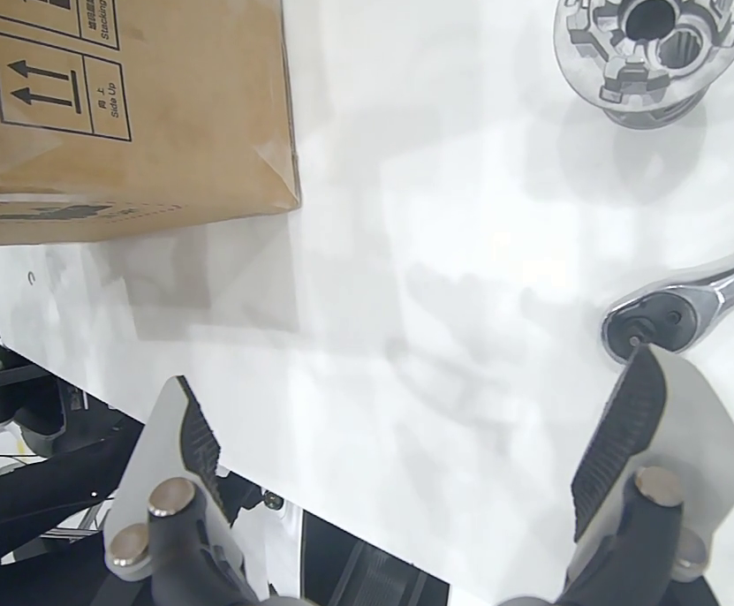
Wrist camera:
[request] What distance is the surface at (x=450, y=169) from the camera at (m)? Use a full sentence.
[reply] Seen from the camera, the surface at (x=450, y=169) lies at a depth of 0.225 m.
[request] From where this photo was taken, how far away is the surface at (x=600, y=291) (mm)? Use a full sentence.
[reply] From where the picture was taken, the surface at (x=600, y=291) is about 188 mm away.
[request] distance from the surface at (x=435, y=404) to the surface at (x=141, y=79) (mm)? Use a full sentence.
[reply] Taking depth into account, the surface at (x=435, y=404) and the surface at (x=141, y=79) are 223 mm apart.
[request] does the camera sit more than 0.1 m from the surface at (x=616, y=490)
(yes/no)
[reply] No
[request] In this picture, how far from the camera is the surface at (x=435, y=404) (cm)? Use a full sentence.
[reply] The surface at (x=435, y=404) lies at roughly 25.2 cm from the camera.
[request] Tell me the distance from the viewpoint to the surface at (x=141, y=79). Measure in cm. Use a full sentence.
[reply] Relative to the camera, the surface at (x=141, y=79) sits at a depth of 21.1 cm.
